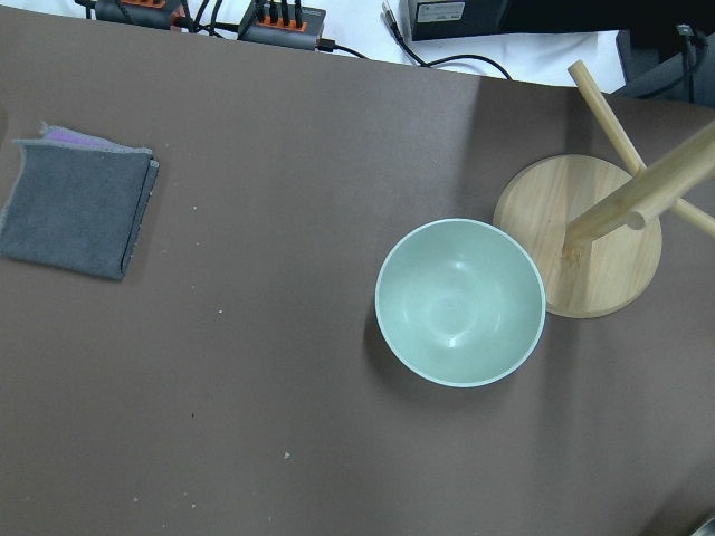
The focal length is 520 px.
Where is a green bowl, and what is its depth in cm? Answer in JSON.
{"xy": [460, 298], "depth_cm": 45.0}
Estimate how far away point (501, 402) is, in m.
0.445
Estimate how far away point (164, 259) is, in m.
0.476
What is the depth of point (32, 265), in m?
0.477
